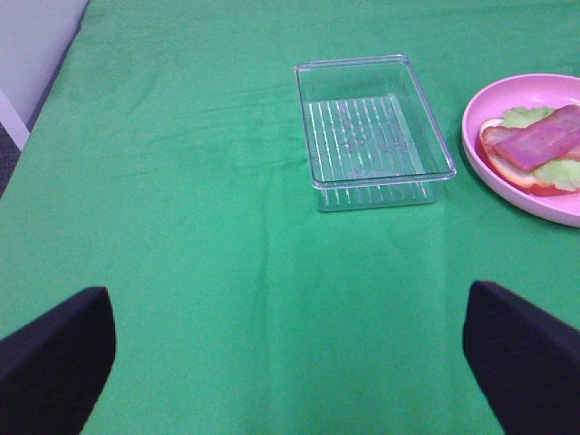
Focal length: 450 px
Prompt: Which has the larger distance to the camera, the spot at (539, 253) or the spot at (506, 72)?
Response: spot at (506, 72)

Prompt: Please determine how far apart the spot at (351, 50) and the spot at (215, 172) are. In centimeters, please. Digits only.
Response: 27.7

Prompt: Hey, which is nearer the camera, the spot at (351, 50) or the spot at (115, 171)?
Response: spot at (115, 171)

